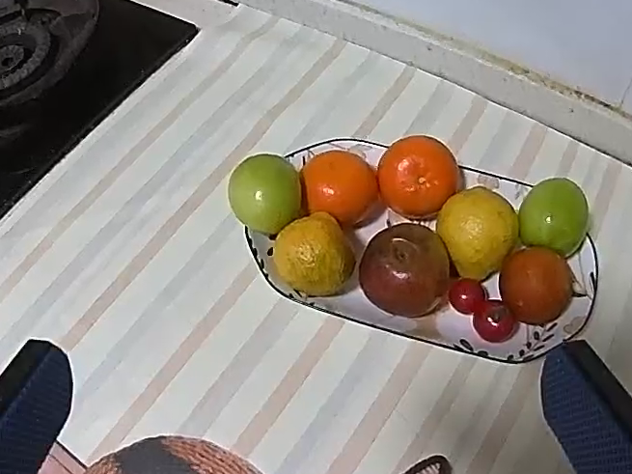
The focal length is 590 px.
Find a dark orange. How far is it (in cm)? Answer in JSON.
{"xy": [420, 173], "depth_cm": 43.6}
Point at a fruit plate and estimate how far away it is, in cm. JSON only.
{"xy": [452, 329], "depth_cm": 40.6}
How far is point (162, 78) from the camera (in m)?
0.59
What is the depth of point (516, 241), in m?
0.41
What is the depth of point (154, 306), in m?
0.44
